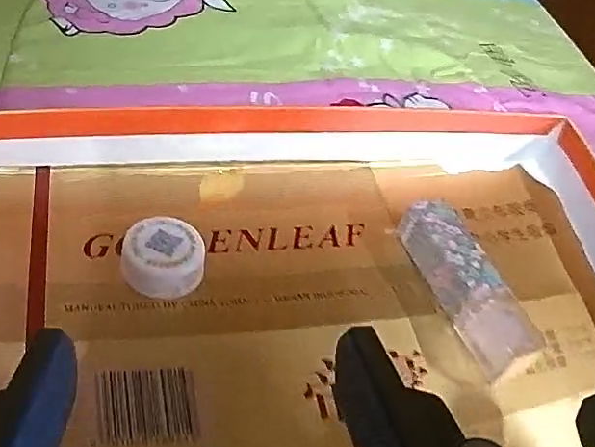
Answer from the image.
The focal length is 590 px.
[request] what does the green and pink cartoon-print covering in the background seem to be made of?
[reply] it looks like it's made of fabric.
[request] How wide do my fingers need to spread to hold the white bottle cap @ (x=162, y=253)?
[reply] Roughly 0.031 m.
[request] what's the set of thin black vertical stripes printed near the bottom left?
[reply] a barcode
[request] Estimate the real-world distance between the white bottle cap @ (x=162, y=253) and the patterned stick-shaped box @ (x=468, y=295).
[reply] Close to 0.114 m.
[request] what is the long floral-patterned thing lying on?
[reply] a gold surface with printed lettering
